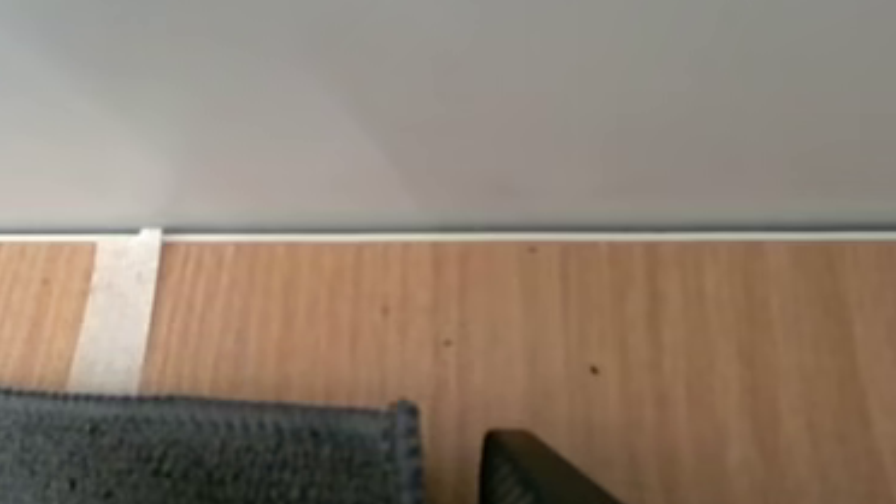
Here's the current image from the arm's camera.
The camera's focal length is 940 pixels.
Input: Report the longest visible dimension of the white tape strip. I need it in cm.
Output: It's about 2.5cm long.
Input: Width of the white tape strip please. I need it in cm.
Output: 1.0cm
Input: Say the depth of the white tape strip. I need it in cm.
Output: About 14.4cm.
